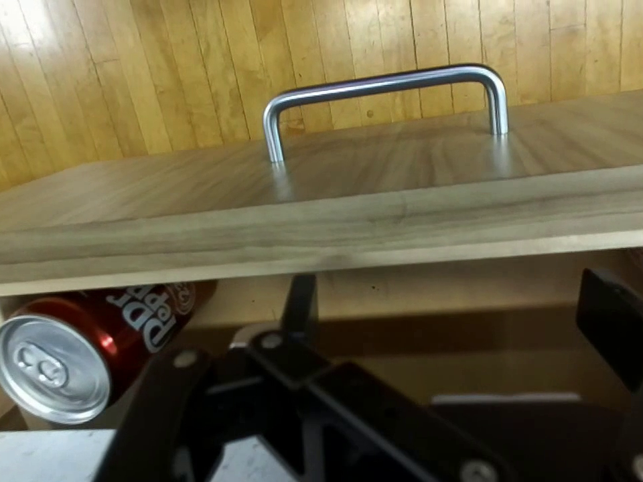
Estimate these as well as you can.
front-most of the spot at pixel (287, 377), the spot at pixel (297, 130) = spot at pixel (287, 377)
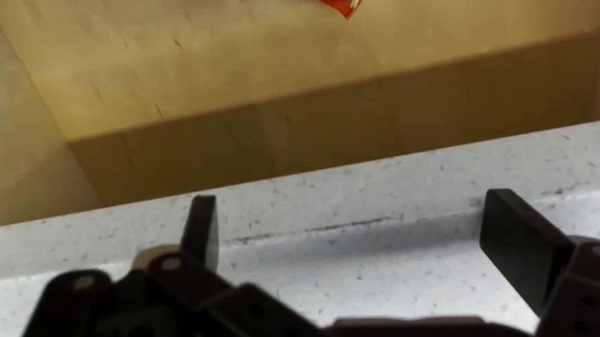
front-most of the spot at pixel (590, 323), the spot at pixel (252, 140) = spot at pixel (590, 323)
